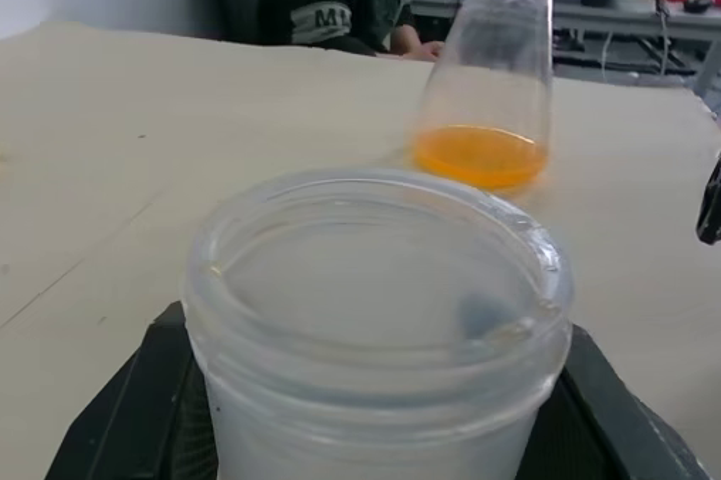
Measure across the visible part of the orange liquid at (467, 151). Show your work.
Physical size ≈ 7.9 cm
Edge pixels: (416, 136), (537, 172)
Apparent size = √((537 - 416)² + (172 - 136)²) = 126 px
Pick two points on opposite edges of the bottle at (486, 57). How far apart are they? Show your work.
Physical size ≈ 6.4 cm
Edge pixels: (441, 54), (550, 62)
Apparent size = √((550 - 441)² + (62 - 54)²) = 109 px
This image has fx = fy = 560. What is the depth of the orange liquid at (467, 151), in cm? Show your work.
Distance = focal length · physical size / apparent size = 560 · 7.9 / 126 = 35.1 cm
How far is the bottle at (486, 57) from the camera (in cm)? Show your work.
Distance = focal length · physical size / apparent size = 560 · 6.4 / 109 = 32.9 cm
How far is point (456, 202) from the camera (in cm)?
8.6
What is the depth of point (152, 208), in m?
0.332
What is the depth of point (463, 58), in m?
0.332
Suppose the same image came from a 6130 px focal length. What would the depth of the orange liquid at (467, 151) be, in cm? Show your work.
Distance = focal length · physical size / apparent size = 6130 · 7.9 / 126 = 384.3 cm
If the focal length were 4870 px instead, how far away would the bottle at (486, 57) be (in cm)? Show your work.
Distance = focal length · physical size / apparent size = 4870 · 6.4 / 109 = 285.9 cm
